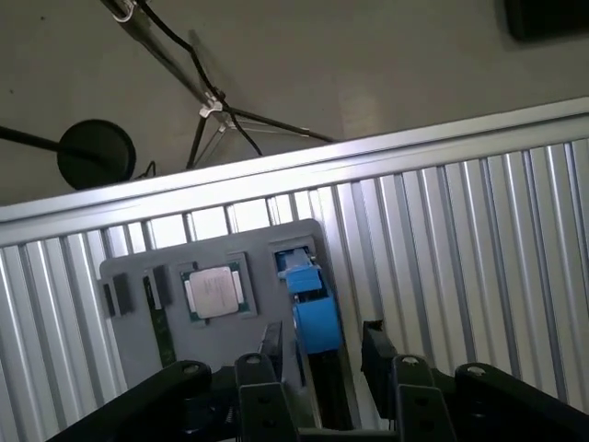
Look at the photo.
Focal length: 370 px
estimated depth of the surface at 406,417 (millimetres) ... 83
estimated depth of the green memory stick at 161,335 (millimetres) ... 318
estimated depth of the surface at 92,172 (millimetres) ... 1150
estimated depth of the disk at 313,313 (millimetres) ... 181
